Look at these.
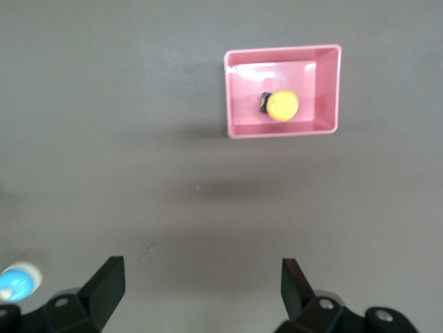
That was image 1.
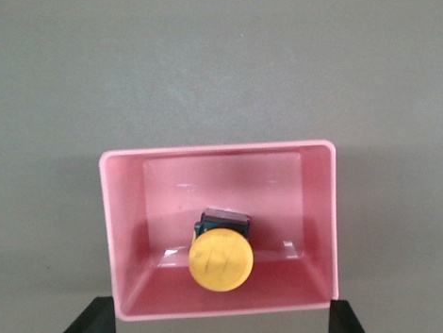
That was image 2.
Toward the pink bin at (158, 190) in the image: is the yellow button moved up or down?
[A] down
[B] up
B

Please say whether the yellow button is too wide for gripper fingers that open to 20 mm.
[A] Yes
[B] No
A

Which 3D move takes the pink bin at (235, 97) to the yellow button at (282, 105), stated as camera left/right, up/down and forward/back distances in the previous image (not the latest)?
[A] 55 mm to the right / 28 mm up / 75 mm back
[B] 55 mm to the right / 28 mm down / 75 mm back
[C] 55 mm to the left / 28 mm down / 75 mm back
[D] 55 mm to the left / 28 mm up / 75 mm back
B

